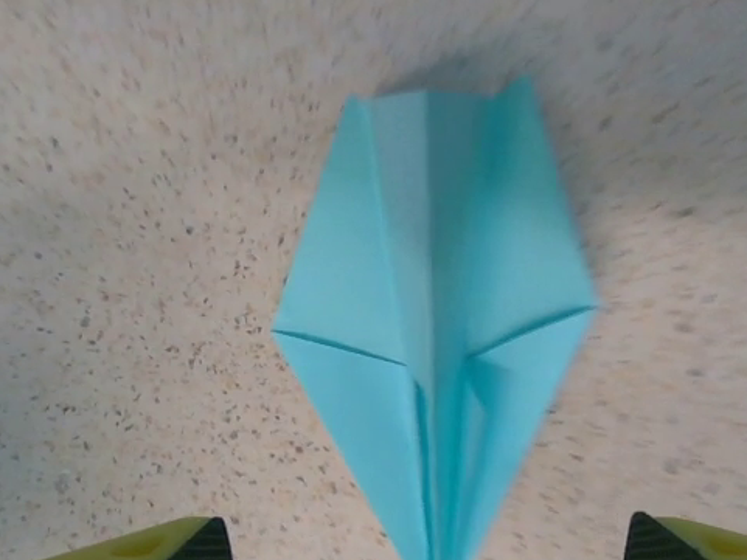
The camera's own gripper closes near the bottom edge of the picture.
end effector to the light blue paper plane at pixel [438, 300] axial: 13 centimetres
